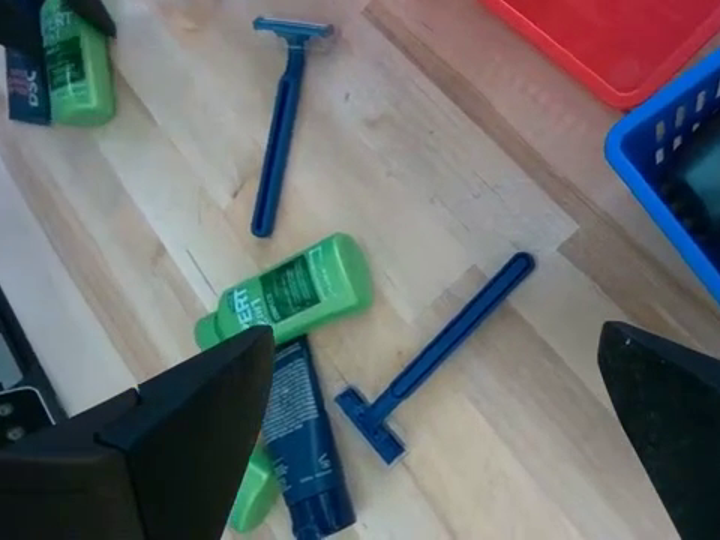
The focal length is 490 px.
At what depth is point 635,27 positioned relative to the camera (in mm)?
188

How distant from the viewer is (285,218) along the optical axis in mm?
268

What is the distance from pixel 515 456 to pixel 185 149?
9.89 inches

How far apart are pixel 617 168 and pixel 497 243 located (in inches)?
3.06

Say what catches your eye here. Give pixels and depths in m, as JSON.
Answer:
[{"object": "dark blue tube", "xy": [296, 437], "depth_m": 0.237}]

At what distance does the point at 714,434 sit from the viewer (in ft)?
0.243

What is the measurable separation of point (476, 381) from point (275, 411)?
0.102 meters

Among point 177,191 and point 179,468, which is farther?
point 177,191

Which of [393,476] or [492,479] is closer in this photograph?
[492,479]

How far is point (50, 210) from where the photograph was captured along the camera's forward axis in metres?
0.363

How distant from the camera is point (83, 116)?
0.325 m

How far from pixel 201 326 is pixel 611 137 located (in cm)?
21.2

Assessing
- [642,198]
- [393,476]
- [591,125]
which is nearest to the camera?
[642,198]

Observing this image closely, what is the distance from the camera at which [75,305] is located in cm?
34.6

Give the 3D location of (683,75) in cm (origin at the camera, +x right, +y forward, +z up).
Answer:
(9.4, 13.3, 5.7)

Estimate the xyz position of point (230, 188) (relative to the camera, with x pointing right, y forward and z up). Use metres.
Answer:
(-0.073, 0.286, 0.047)

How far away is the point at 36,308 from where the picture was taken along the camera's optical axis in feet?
1.199

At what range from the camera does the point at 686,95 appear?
13.5 centimetres
